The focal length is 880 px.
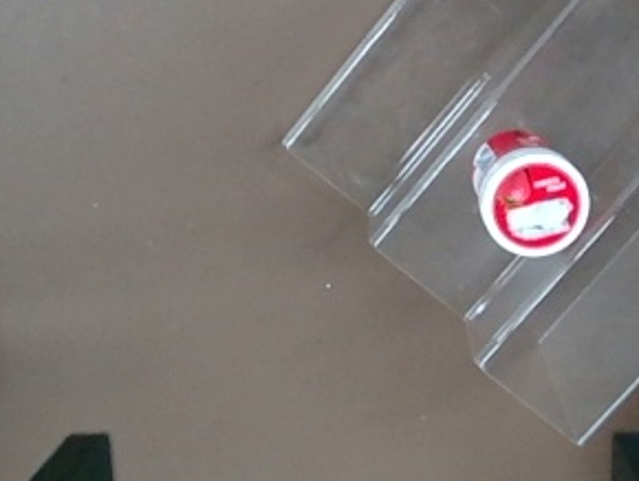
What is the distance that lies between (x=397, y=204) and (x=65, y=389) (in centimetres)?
28.0

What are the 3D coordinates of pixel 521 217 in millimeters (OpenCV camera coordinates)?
(92, -10, 395)

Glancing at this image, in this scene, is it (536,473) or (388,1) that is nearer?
(388,1)

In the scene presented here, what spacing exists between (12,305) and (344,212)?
24.7 cm

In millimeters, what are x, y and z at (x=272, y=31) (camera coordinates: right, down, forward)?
(-33, -142, 591)

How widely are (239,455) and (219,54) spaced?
0.297 metres

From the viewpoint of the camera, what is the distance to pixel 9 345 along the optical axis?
0.675 metres

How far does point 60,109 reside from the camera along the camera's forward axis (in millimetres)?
620

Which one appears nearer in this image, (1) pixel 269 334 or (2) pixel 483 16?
(2) pixel 483 16

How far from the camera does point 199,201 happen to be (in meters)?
0.630

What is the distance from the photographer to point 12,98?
621 millimetres

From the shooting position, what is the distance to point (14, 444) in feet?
2.291

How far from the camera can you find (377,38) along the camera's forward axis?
0.581 m

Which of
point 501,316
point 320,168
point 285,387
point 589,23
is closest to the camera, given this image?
point 501,316

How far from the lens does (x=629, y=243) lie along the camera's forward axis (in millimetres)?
510

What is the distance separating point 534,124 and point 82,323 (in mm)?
352

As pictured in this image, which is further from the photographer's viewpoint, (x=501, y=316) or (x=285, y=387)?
(x=285, y=387)

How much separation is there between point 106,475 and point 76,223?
51.9cm

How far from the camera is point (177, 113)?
0.613 metres

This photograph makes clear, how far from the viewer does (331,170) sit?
614mm

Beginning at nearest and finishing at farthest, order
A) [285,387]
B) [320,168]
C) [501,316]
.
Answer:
[501,316] < [320,168] < [285,387]

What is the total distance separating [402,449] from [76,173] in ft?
1.015

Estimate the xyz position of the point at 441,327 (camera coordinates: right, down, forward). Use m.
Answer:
(0.089, 0.063, 0.643)
